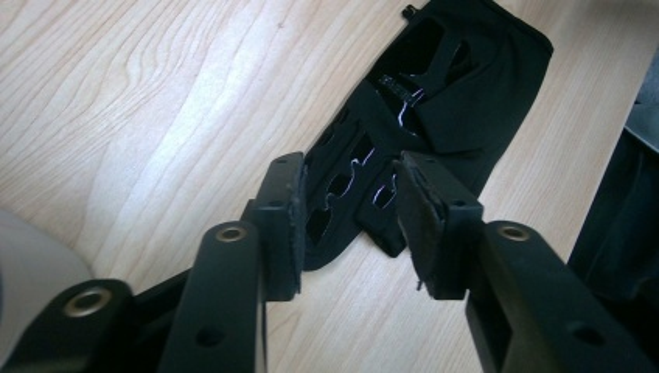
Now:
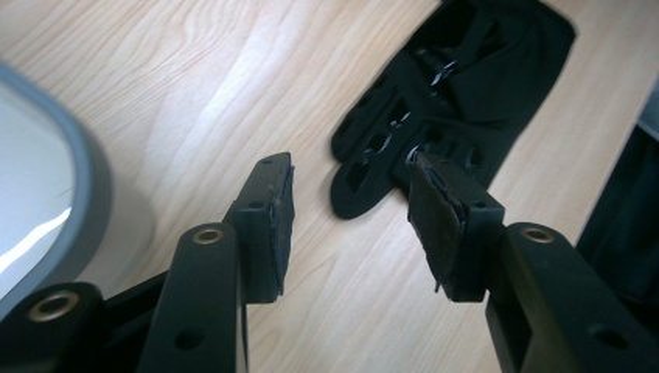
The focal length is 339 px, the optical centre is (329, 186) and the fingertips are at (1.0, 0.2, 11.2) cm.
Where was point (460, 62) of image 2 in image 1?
[428, 89]
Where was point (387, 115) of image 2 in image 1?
[350, 153]
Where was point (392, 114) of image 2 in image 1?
[355, 151]
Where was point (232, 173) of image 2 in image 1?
[184, 226]
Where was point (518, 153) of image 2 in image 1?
[496, 181]
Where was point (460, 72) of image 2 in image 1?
[429, 99]
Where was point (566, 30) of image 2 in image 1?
[540, 46]
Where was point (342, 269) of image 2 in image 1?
[308, 324]
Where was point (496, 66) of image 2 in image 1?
[467, 90]
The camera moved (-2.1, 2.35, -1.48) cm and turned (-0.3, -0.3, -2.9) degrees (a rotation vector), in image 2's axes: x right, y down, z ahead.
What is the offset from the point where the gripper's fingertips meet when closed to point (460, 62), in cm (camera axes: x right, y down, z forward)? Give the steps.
Same point in image 1: (428, 89)
Lens distortion: small
Corrected for the turn = (428, 89) rotated by (0.3, 0.3, 2.9) degrees = (435, 92)
Disparity in y = 92 - 62 = 30 px
Pixels from centre = 92 - 186 = -94 px
Depth = (focal length * move down - pixels from centre * move ahead) / disparity = (339 * 2.35 - (-94) * (-1.48)) / 30 = (796.65 - 139.12) / 30 = 657.53 / 30 = 21.9 cm
Right of the camera = (x - centre x) * depth / focal length = (460 - 329) * 21.9 / 339 = 8.5 cm
Down from the camera = (y - centre y) * depth / focal length = (62 - 186) * 21.9 / 339 = -8.0 cm
From the fingertips = (right, down, depth) - fingertips = (8.5, -8.0, 21.9) - (1.0, 0.2, 11.2) = (7.5, -8.2, 10.7) cm
Between the fingers? no
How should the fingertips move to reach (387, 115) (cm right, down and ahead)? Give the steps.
Same point in image 1: (350, 153)
Lens distortion: small
Corrected for the turn = (350, 153) rotated by (0.3, 0.3, 2.9) degrees = (353, 152)
Disparity in y = 152 - 115 = 37 px
Pixels from centre = 152 - 186 = -34 px
Depth = (focal length * move down - pixels from centre * move ahead) / disparity = (339 * 2.35 - (-34) * (-1.48)) / 37 = (796.65 - 50.32) / 37 = 746.33 / 37 = 20.2 cm
Right of the camera = (x - centre x) * depth / focal length = (387 - 329) * 20.2 / 339 = 3.5 cm
Down from the camera = (y - centre y) * depth / focal length = (115 - 186) * 20.2 / 339 = -4.2 cm
From the fingertips = (right, down, depth) - fingertips = (3.5, -4.2, 20.2) - (1.0, 0.2, 11.2) = (2.5, -4.4, 9.0) cm
Between the fingers? no
